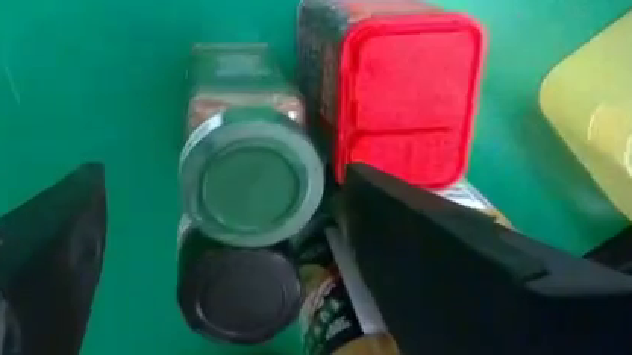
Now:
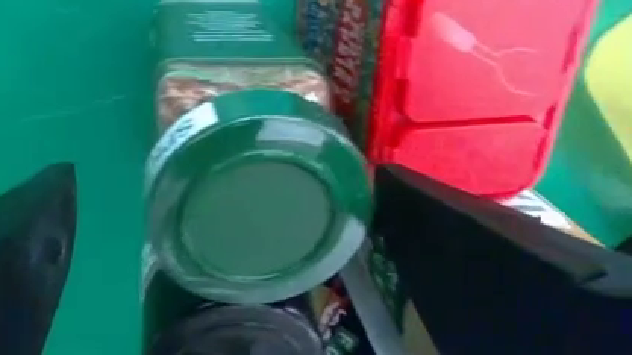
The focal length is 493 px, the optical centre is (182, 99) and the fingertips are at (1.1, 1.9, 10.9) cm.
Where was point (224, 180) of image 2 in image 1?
[227, 162]
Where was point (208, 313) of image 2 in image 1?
[221, 255]
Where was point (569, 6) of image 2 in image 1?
[465, 54]
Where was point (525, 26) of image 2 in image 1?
[436, 66]
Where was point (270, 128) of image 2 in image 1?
[255, 129]
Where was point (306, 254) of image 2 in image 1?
[284, 211]
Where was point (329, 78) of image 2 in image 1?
[309, 100]
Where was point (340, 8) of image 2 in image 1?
[323, 51]
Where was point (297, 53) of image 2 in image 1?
[284, 84]
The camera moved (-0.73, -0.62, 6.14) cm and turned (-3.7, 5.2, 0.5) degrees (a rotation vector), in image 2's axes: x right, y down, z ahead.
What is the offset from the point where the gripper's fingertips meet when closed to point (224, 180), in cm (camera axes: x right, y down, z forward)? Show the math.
In image 1: (227, 162)
Lens distortion: small
With the camera's turn undone = (227, 162) rotated by (3.7, -5.2, -0.5) degrees = (182, 129)
Disparity in y = 129 - 180 = -51 px
Pixels from centre = 129 - 99 = 30 px
Depth = (focal length * move down - pixels from centre * move ahead) / disparity = (493 * (-0.62) - 30 * 6.14) / (-51) = (-305.66 - 184.2) / (-51) = -489.86 / (-51) = 9.6 cm
Right of the camera = (x - centre x) * depth / focal length = (224 - 182) * 9.6 / 493 = 0.8 cm
Down from the camera = (y - centre y) * depth / focal length = (180 - 99) * 9.6 / 493 = 1.6 cm
From the fingertips = (right, down, depth) - fingertips = (0.8, 1.6, 9.6) - (1.1, 1.9, 10.9) = (-0.3, -0.3, -1.3) cm
Between the fingers? yes
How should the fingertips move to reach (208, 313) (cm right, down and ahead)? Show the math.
In image 1: (221, 255)
Lens distortion: small
With the camera's turn undone = (221, 255) rotated by (3.7, -5.2, -0.5) degrees = (177, 220)
Disparity in y = 220 - 313 = -93 px
Pixels from centre = 220 - 99 = 121 px
Depth = (focal length * move down - pixels from centre * move ahead) / disparity = (493 * (-0.62) - 121 * 6.14) / (-93) = (-305.66 - 742.94) / (-93) = -1048.6 / (-93) = 11.3 cm
Right of the camera = (x - centre x) * depth / focal length = (208 - 182) * 11.3 / 493 = 0.6 cm
Down from the camera = (y - centre y) * depth / focal length = (313 - 99) * 11.3 / 493 = 4.9 cm
From the fingertips = (right, down, depth) - fingertips = (0.6, 4.9, 11.3) - (1.1, 1.9, 10.9) = (-0.5, 3.0, 0.4) cm
Between the fingers? no
